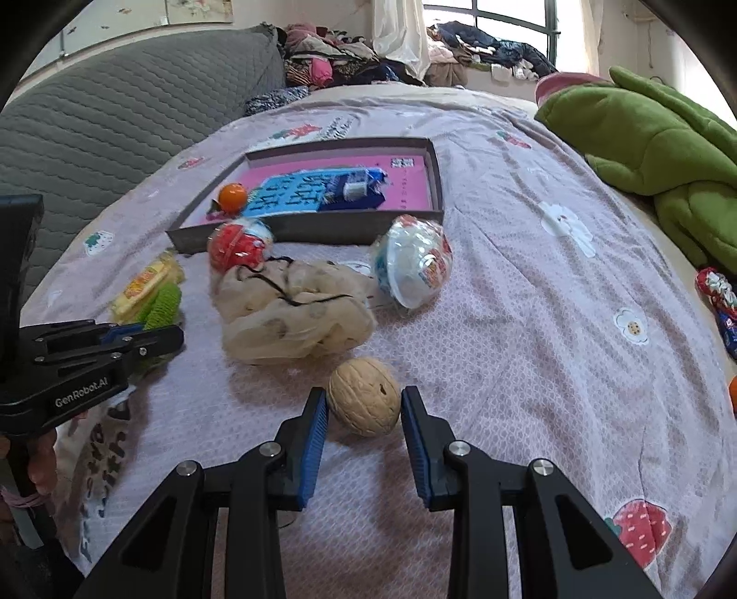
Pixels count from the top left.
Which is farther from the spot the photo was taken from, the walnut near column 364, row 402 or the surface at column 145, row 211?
The surface at column 145, row 211
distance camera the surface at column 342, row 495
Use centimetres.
11.5 cm
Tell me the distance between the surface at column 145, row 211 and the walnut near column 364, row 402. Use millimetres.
521 mm
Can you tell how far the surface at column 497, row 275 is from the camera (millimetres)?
198 mm
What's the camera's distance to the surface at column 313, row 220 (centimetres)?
23.1 cm
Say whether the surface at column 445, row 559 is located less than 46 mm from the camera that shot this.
No
